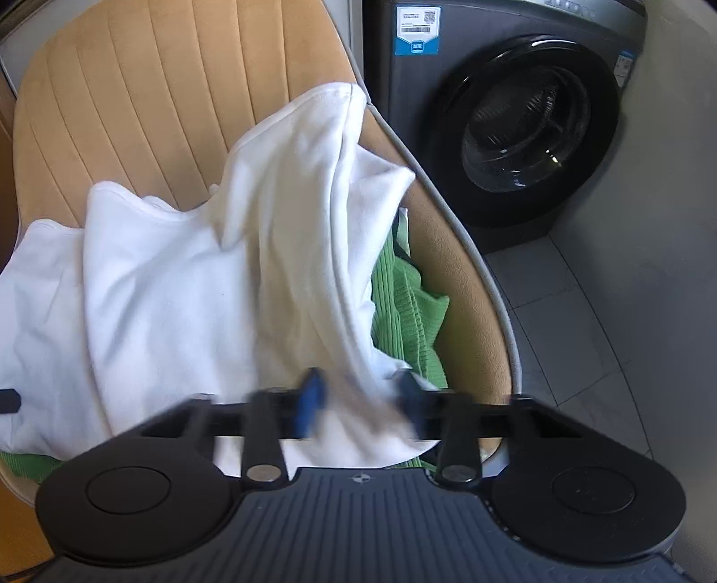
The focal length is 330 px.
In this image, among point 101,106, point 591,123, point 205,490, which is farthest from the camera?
point 591,123

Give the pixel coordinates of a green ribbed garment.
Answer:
(408,305)

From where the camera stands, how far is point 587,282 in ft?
2.76

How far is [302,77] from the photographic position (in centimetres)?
29.5

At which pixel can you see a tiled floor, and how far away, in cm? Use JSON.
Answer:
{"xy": [583, 337], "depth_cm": 83.5}

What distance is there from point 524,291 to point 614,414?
47.2 centimetres

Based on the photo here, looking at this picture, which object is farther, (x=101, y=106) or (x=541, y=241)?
(x=541, y=241)

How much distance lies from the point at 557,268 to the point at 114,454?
1114 millimetres

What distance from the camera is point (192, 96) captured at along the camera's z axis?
0.929 feet

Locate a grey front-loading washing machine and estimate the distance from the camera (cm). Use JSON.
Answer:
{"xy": [529, 121], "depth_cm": 58.9}

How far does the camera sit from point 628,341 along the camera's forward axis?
0.72 m

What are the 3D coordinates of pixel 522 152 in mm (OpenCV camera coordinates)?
(364, -327, 644)

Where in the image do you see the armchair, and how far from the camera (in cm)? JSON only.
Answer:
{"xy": [157, 90], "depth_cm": 26.2}

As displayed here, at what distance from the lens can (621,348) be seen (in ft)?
2.45

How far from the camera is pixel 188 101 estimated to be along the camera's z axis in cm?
28.6

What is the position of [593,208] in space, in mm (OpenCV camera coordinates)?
(643, -248, 741)

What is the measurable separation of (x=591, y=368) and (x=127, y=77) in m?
1.16

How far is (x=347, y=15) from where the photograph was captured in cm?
34.8

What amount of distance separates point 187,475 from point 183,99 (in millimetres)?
376

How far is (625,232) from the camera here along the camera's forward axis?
2.147 ft
